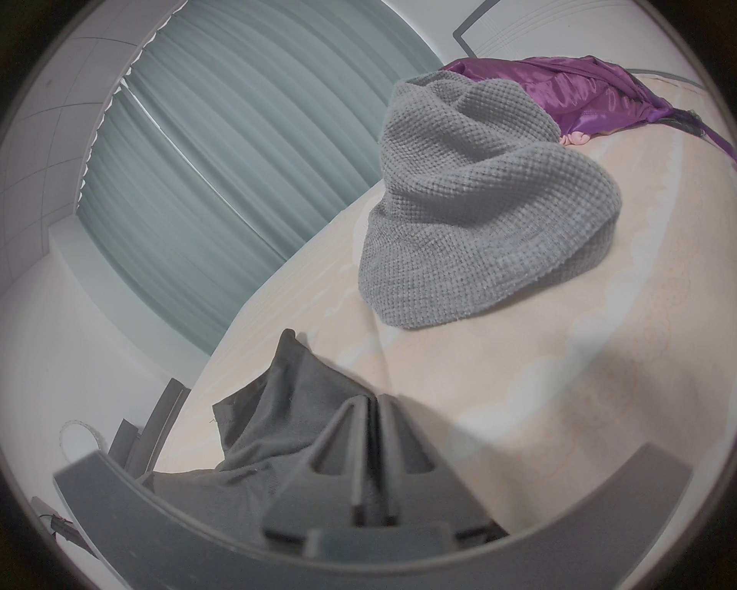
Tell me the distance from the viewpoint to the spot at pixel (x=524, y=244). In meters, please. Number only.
0.067
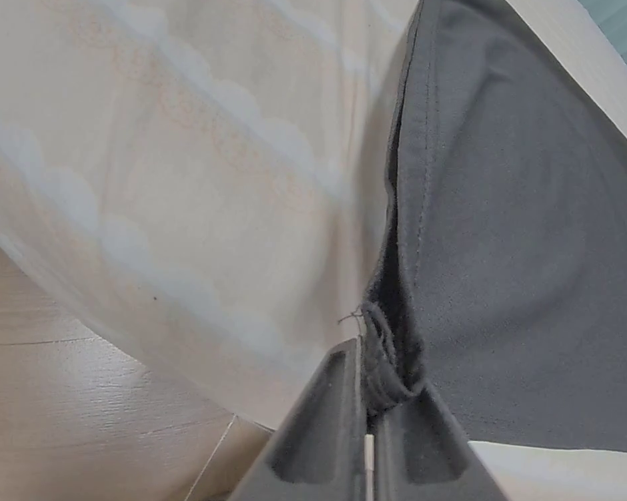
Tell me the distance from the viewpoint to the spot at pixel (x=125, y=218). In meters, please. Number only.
0.125
